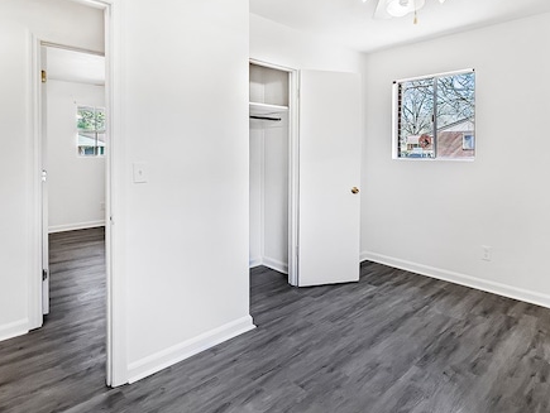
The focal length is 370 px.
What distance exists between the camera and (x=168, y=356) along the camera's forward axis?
7.93ft

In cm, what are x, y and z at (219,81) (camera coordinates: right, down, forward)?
(-37, -86, 254)

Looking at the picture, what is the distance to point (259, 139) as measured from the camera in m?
4.30

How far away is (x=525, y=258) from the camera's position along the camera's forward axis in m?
3.11

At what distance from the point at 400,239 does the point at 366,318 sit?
1.47 metres

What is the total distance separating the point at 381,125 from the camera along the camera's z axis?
4.19 meters

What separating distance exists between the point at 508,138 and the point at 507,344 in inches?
71.4

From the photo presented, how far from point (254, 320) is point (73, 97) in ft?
18.7

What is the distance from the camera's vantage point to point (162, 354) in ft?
7.85

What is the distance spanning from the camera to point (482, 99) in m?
3.28

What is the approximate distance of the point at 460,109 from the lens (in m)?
3.51

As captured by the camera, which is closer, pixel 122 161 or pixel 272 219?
pixel 122 161

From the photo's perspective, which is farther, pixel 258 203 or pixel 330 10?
pixel 258 203

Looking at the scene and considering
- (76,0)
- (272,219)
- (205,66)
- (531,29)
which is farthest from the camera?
(272,219)

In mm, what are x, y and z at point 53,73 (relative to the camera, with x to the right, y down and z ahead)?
(-3366, -2057, 5959)

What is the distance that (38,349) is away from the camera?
8.81 ft

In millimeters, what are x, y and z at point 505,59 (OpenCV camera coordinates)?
(2104, -1339, 3088)

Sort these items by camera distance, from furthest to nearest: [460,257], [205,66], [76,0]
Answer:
[460,257] > [205,66] > [76,0]

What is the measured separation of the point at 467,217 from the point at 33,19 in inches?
158

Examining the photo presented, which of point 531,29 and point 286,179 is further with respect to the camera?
point 286,179

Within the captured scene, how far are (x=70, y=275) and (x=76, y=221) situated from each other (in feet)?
9.73

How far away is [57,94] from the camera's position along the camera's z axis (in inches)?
257

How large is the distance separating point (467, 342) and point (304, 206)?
6.02ft
